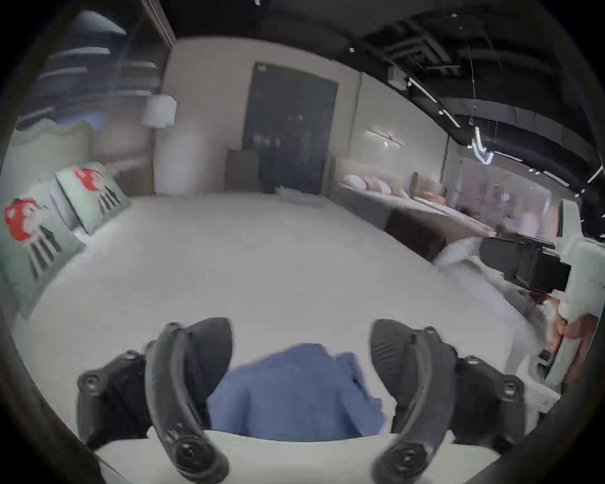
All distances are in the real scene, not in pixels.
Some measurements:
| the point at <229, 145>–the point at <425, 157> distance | 466 centimeters |
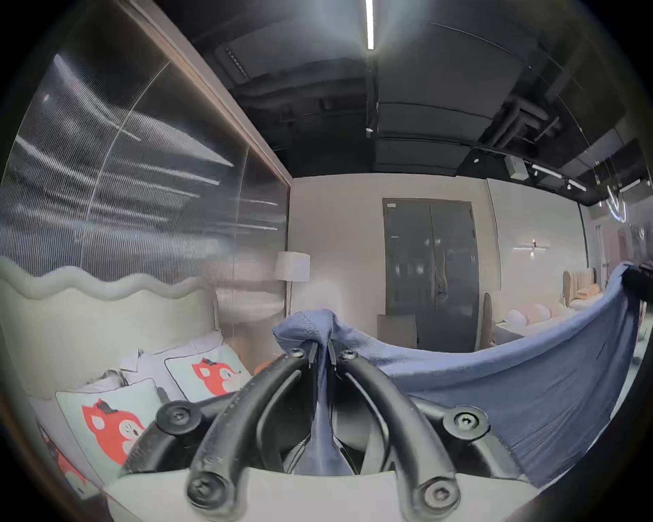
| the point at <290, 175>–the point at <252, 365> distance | 263 centimeters |
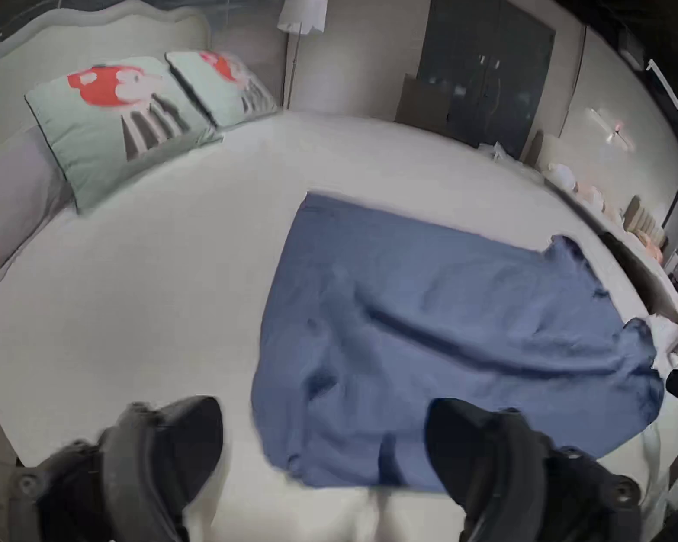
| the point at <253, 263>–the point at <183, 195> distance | 21 centimeters |
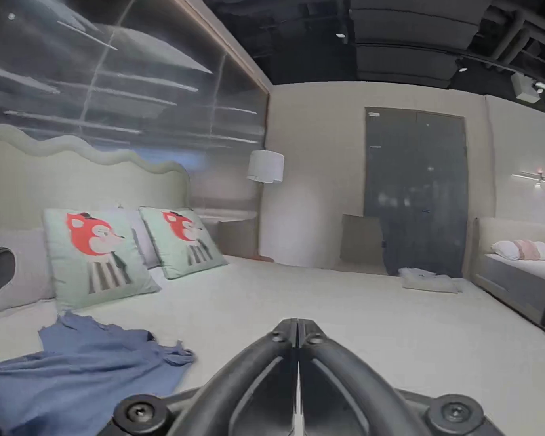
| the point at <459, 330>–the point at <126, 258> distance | 117 centimeters |
